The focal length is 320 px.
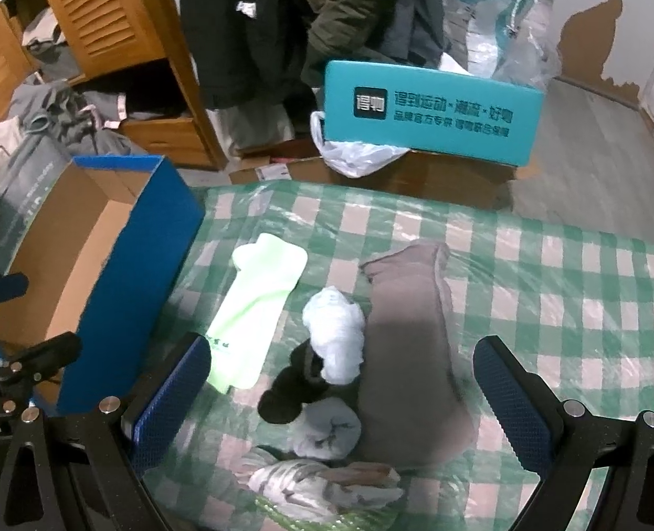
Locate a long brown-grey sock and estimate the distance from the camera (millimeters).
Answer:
(414, 344), 252 millimeters

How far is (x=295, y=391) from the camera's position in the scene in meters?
0.266

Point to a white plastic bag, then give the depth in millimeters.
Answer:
(354, 155), 496 millimeters

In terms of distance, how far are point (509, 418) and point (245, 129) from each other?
2.732 feet

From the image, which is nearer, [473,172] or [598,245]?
[598,245]

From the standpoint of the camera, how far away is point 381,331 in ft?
0.856

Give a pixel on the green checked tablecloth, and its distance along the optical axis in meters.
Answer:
(564,302), 0.289 meters

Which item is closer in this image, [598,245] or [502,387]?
[502,387]

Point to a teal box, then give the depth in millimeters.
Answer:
(433,110), 424 millimeters

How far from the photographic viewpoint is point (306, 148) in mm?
800

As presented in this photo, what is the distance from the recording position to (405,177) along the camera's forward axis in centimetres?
55.3

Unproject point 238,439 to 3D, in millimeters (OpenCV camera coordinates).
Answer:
(-84, 165, 267)

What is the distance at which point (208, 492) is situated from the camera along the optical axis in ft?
0.776

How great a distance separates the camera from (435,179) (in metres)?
0.543

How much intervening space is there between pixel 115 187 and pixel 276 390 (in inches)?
14.70

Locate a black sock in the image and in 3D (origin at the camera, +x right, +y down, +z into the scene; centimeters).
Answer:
(286, 391), at (-3.6, 11.1, 26.9)

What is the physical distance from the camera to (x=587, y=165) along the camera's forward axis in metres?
0.806

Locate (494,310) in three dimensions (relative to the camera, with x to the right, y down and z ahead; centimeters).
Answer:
(17.4, 5.0, 30.5)

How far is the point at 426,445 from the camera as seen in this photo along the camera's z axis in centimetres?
23.4

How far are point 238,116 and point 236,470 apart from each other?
0.746m

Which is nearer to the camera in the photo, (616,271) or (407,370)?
(407,370)

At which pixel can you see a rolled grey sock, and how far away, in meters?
(328, 431), 0.234 meters

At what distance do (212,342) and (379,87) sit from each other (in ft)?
1.331
